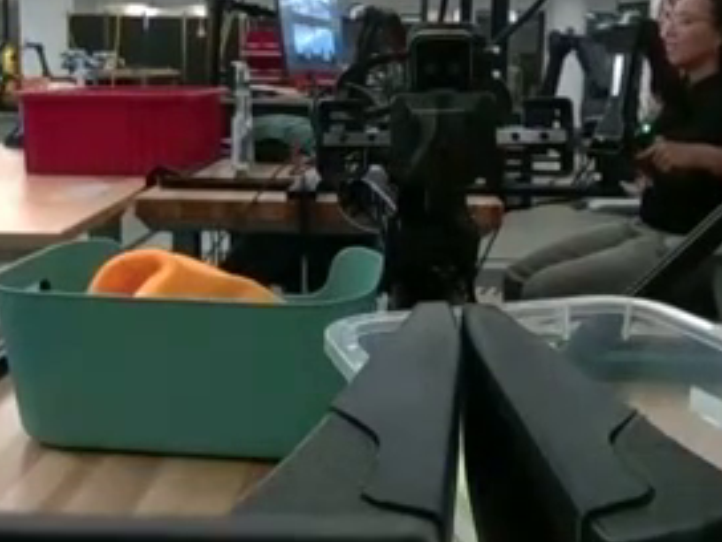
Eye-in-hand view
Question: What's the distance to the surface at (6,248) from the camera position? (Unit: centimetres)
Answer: 151.5 centimetres

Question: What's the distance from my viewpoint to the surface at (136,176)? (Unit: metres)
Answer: 2.212 metres

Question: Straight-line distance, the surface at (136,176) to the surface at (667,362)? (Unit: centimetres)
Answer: 193.0 centimetres

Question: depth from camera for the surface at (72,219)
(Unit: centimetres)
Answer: 164.4 centimetres

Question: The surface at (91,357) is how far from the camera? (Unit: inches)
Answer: 23.6 inches

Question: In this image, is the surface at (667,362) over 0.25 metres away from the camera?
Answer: Yes

